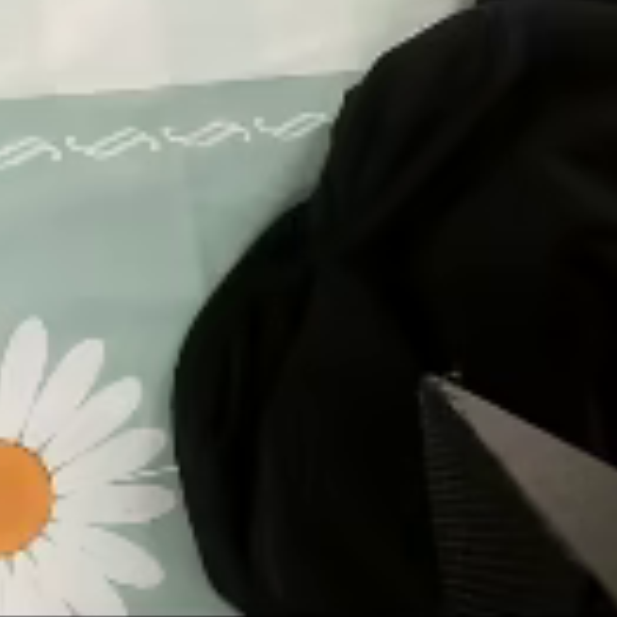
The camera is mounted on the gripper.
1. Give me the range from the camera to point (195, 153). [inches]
~15.4 inches
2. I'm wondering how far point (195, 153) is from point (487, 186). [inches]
~4.0 inches
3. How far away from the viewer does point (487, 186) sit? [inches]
~15.5 inches
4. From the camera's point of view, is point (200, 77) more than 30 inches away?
no
